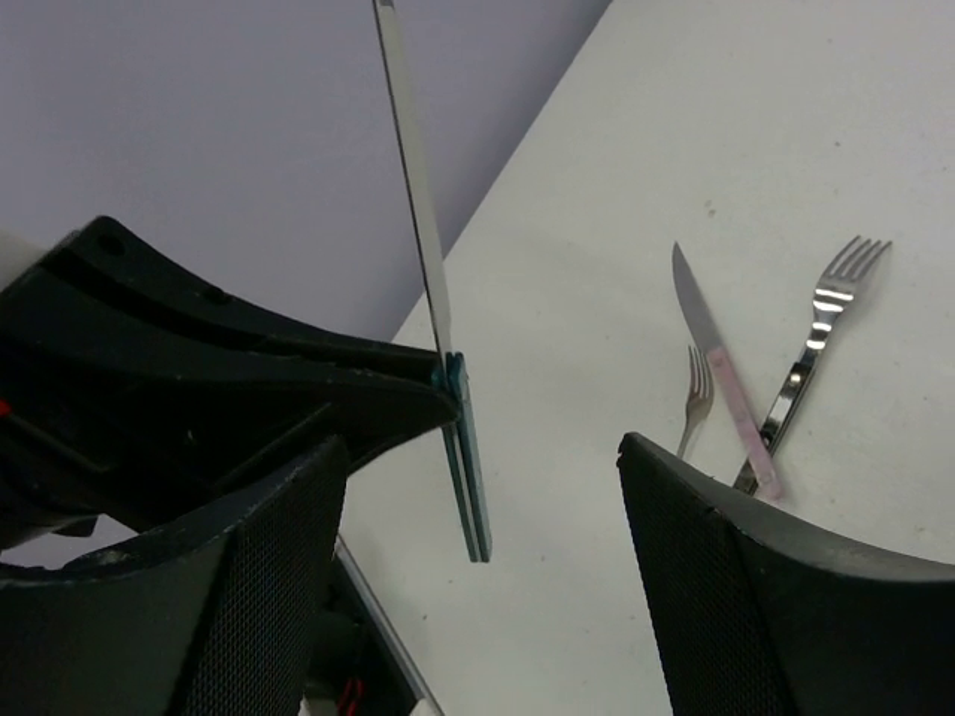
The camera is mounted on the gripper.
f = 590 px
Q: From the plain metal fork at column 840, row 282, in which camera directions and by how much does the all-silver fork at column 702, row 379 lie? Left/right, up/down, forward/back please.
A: Left 6.9 cm, down 6.3 cm, forward 5.6 cm.
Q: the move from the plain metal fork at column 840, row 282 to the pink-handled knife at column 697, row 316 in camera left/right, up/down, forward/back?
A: Left 6.4 cm, down 1.5 cm, forward 7.9 cm.
